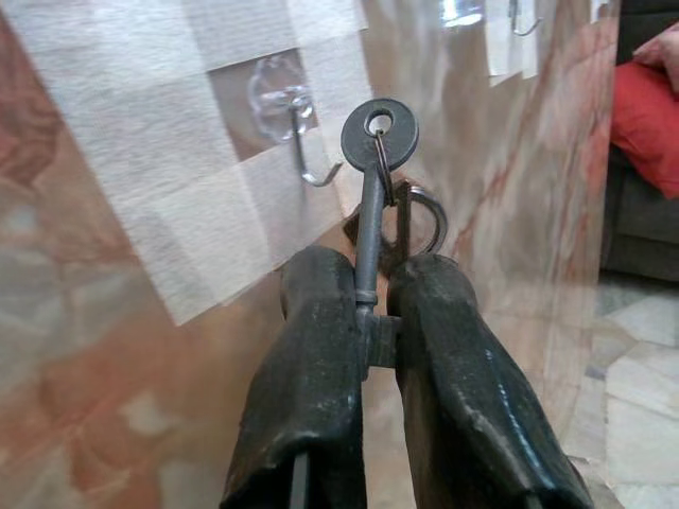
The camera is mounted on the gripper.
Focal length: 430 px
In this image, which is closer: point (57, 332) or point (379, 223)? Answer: point (57, 332)
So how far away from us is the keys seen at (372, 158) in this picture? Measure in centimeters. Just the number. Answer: 11.5
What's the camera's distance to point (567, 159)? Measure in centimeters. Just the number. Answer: 39.9
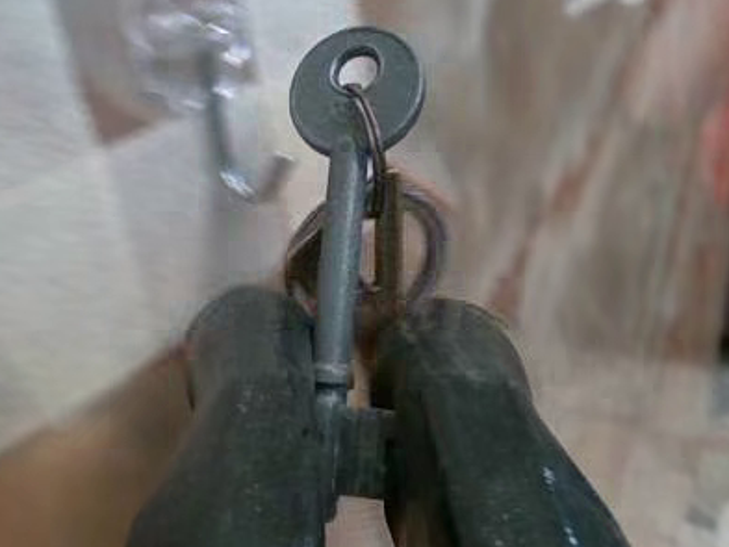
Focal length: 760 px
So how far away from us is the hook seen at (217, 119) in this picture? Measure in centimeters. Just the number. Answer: 10.8
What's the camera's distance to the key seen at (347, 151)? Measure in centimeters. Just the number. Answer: 11.1
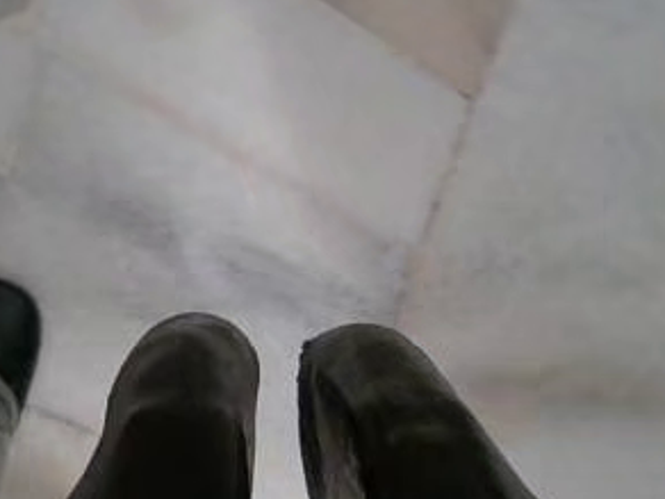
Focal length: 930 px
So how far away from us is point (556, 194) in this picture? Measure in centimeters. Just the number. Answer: 70.2
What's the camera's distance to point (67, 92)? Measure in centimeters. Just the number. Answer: 61.7
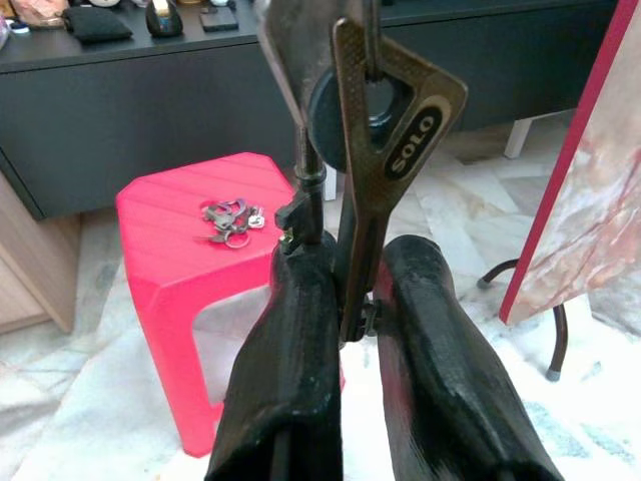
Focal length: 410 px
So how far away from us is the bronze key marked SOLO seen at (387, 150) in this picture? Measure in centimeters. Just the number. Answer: 6.5
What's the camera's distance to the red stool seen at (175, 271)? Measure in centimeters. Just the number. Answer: 53.7
